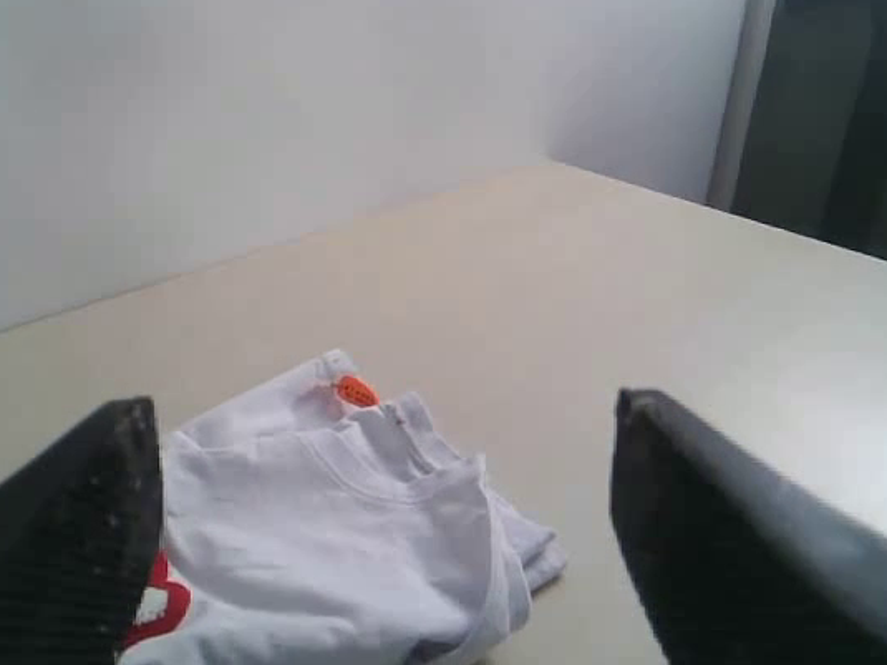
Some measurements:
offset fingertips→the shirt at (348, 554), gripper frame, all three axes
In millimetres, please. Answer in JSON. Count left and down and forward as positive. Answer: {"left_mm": 17, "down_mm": 247, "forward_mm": 256}
